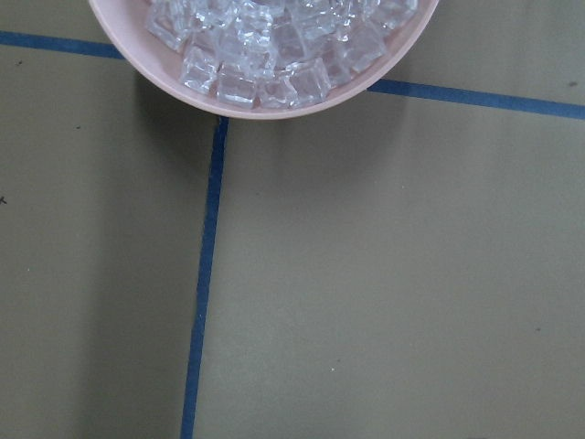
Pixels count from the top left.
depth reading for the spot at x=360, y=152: 0.330 metres
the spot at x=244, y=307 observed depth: 0.342 metres
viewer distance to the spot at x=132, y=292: 0.342 metres
